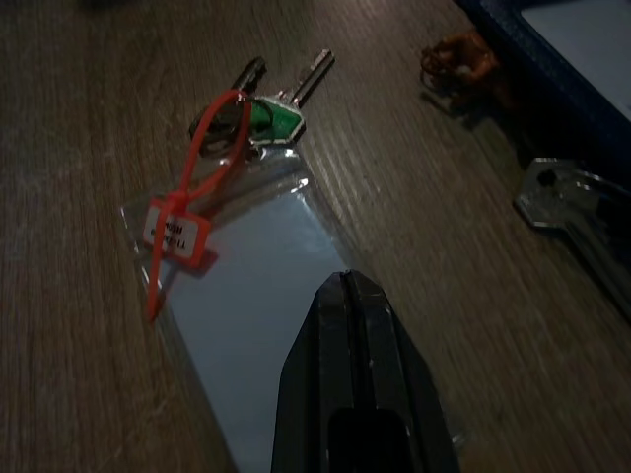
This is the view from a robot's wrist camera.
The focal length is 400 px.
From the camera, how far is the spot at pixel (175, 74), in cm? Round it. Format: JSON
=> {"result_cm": 17}
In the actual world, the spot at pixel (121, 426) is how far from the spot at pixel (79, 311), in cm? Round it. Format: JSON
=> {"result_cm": 4}
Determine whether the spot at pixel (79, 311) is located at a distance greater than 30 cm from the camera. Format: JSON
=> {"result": false}
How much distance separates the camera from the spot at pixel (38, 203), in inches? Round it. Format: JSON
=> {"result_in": 6}
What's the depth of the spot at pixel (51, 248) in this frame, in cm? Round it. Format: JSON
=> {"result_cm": 14}
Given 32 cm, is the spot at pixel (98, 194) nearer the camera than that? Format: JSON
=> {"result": true}
